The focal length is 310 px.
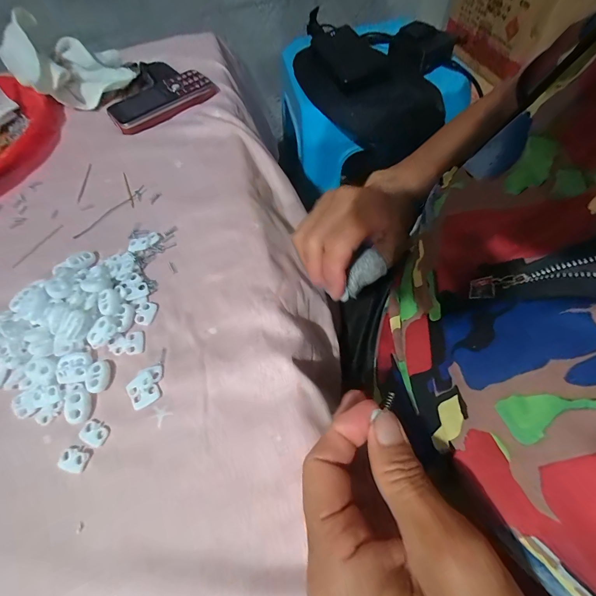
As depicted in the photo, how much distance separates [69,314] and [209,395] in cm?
11.8

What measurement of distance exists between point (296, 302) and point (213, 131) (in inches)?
9.11

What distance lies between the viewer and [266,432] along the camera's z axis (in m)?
0.195

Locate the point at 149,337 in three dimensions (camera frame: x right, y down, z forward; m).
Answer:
(-0.112, 0.030, 0.232)

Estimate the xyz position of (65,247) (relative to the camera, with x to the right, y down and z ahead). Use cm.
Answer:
(-20.9, -4.6, 27.8)

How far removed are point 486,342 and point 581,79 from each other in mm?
162

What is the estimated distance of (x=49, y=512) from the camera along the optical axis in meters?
0.182

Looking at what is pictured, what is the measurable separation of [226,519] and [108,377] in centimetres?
12.2

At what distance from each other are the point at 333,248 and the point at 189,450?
6.45 inches

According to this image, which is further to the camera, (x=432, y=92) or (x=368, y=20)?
(x=368, y=20)

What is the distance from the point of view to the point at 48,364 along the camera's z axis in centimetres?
21.7

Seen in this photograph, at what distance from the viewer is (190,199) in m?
0.301

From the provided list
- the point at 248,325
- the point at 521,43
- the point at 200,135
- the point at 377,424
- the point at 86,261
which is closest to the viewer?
the point at 377,424

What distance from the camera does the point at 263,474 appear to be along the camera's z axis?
0.602 ft

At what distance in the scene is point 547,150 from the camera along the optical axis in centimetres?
18.4

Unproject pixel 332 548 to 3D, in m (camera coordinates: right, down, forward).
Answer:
(0.013, 0.096, 0.119)

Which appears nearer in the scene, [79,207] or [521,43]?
[79,207]

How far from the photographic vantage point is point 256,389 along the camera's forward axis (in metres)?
0.205

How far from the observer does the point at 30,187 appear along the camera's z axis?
1.043 feet

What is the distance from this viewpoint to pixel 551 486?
0.117 metres

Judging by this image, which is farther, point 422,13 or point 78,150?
point 422,13

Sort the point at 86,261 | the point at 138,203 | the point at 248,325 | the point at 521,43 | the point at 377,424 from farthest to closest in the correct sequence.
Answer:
the point at 521,43 → the point at 138,203 → the point at 86,261 → the point at 248,325 → the point at 377,424

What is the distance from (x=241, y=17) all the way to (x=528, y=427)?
839 millimetres
